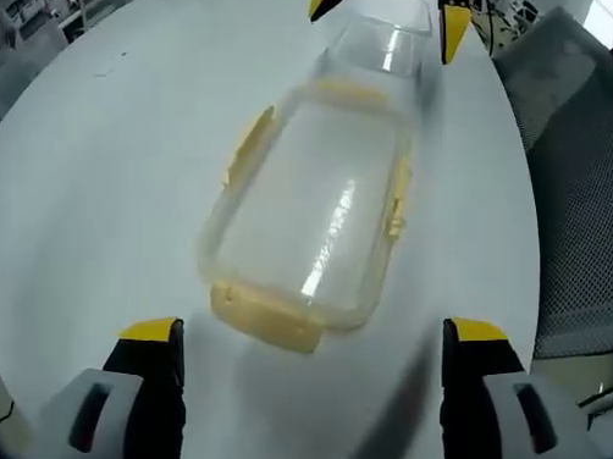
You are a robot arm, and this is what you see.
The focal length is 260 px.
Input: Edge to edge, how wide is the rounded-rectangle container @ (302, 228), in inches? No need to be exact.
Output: Around 5 inches across.
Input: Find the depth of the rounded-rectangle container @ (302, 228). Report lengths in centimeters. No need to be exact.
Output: Its depth is about 16 centimeters.
